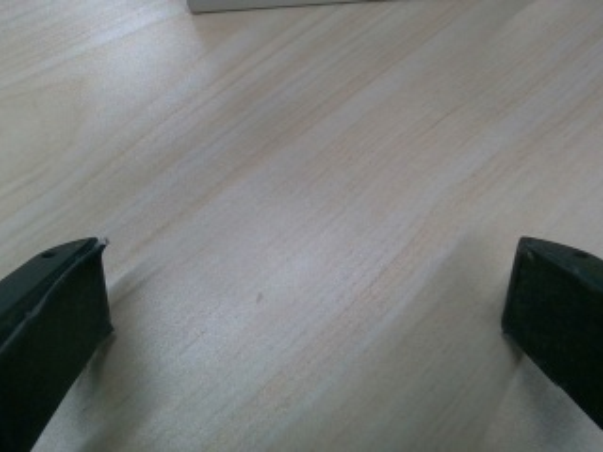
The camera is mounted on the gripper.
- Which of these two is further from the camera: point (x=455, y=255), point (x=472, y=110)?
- point (x=472, y=110)
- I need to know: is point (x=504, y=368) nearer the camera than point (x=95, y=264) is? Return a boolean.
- false
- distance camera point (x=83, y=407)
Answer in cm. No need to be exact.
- 9cm
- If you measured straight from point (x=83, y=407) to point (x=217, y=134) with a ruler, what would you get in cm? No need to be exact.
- 8cm
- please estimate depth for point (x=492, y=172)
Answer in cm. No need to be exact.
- 12cm
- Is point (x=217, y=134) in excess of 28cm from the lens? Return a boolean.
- false
